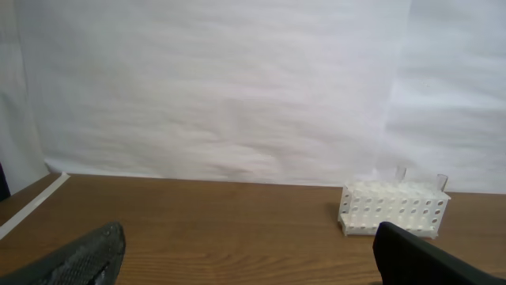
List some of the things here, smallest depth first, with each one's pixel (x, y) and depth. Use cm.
- white test tube rack: [418, 208]; 47.3 cm
- clear test tube: [401, 171]; 65.3 cm

